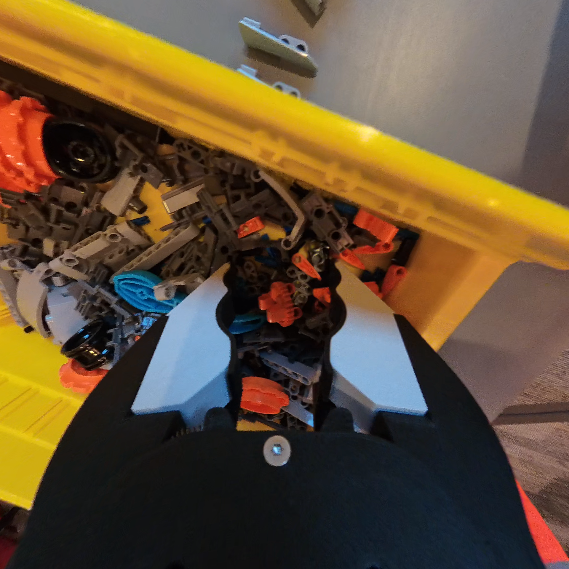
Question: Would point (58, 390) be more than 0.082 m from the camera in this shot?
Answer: Yes

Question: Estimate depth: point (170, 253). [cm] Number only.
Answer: 15.3

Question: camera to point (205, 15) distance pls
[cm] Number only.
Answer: 11.9

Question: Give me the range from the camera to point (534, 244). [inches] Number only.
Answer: 2.4

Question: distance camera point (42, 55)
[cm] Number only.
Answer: 6.8

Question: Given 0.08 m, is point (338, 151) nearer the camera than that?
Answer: Yes

